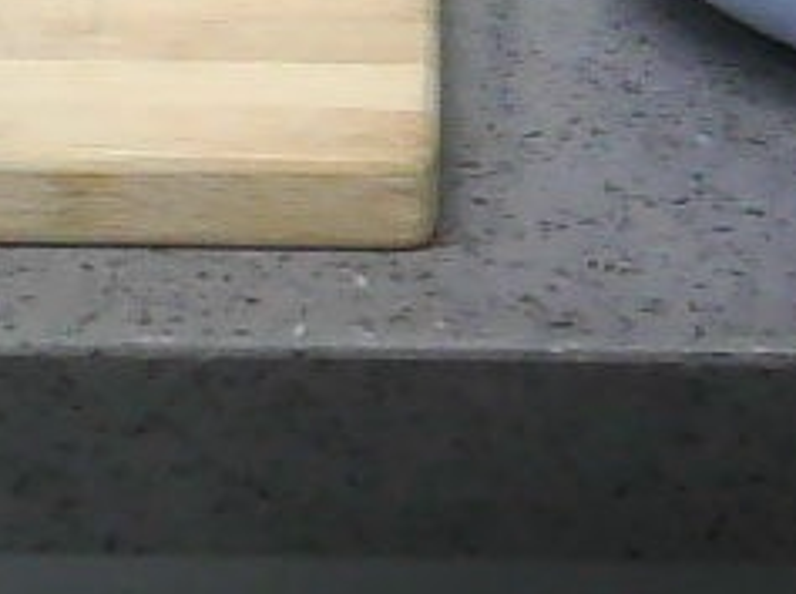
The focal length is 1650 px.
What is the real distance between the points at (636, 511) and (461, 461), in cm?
2.8
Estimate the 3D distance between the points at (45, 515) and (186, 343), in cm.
3.7
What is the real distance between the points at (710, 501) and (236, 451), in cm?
7.2
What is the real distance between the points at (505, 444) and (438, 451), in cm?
1.0
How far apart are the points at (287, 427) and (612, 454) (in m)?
0.049
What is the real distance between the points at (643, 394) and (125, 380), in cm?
7.7
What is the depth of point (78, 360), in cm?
24.5
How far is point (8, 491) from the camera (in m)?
0.253
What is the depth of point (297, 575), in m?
0.283
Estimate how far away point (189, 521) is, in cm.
25.5
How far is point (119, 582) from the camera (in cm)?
28.4
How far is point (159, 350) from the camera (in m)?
0.245
